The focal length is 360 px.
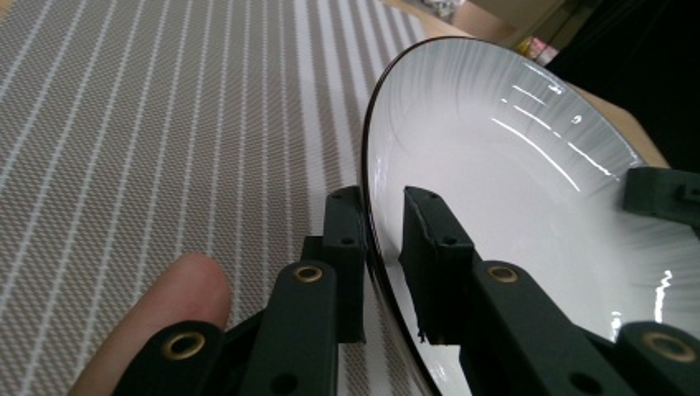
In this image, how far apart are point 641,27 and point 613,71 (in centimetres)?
14.3

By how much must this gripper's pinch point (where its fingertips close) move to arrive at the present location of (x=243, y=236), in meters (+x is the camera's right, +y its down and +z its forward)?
(-0.061, 0.011, 0.058)

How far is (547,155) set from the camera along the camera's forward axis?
193 mm

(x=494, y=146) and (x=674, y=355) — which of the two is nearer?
(x=674, y=355)

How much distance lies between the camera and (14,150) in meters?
0.14

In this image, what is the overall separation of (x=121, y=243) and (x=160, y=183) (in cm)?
3.2

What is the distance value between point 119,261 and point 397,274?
0.371 feet

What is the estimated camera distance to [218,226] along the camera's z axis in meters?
0.17

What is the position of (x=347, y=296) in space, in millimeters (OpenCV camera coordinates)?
(-1, 21, 77)

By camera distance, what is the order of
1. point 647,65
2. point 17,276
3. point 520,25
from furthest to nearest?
point 520,25 > point 647,65 > point 17,276

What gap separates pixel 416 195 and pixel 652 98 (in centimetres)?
138.9

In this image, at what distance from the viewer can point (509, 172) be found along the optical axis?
183mm

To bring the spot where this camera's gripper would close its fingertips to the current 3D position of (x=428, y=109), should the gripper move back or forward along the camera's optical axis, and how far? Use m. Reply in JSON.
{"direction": "forward", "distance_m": 0.061}

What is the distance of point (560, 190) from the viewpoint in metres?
0.19

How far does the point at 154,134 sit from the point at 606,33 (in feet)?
5.14

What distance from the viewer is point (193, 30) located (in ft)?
0.73

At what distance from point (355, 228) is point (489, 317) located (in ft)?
0.11

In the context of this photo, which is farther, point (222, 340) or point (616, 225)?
point (616, 225)

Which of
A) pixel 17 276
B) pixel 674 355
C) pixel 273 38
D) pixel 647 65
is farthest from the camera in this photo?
pixel 647 65

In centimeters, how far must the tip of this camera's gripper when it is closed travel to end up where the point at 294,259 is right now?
7.7

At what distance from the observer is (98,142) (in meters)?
0.16

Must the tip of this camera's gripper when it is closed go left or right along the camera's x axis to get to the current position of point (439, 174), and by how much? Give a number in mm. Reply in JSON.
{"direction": "right", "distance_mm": 32}

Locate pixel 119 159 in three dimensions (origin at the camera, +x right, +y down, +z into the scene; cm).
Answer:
(-10.5, -1.8, 16.2)

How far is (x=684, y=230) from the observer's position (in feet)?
0.56

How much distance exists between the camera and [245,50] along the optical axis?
9.29 inches

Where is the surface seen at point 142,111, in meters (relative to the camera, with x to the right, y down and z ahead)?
(-0.104, -0.044, 0.179)
